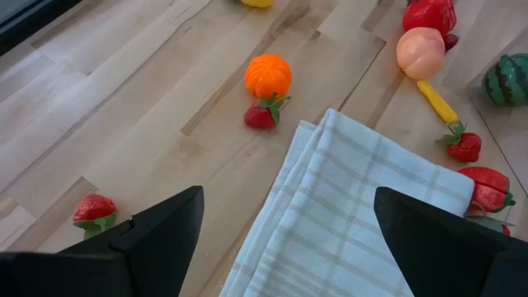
Is the pointing axis of your fingers within 0.022 m of the orange toy seen at x=268, y=73?
Answer: No
Tell me whether the jaws would still fall short of the red strawberry seen at x=464, y=143 once pushed 0.1 m along their axis.
Answer: Yes
How much should the end effector move right or left, up or down, and forward or back to get to the small toy watermelon in m?
Answer: right 0.266 / up 0.027 / forward 0.220
How far must you still advance to be level with the orange toy seen at x=268, y=73 in m?
Answer: 0.203
